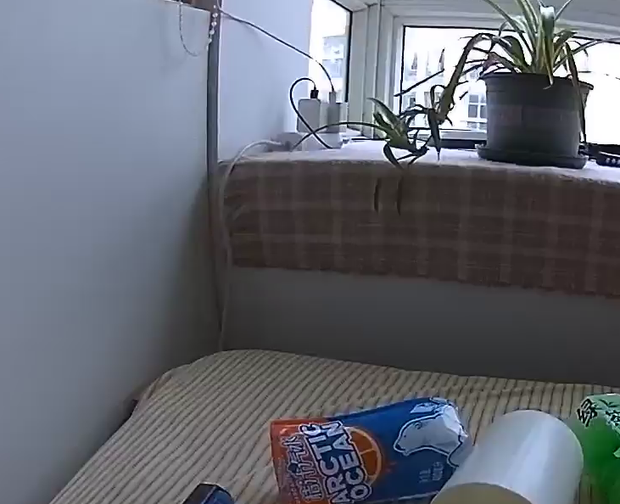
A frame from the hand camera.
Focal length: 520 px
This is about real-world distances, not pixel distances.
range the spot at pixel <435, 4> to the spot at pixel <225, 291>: 912mm
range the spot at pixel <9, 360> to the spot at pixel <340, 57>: 1034mm
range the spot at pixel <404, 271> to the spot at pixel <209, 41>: 372mm
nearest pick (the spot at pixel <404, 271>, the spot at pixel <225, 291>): The spot at pixel <404, 271>
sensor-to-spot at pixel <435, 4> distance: 1168mm
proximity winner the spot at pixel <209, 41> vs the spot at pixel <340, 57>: The spot at pixel <209, 41>
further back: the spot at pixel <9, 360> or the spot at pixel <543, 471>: The spot at pixel <9, 360>
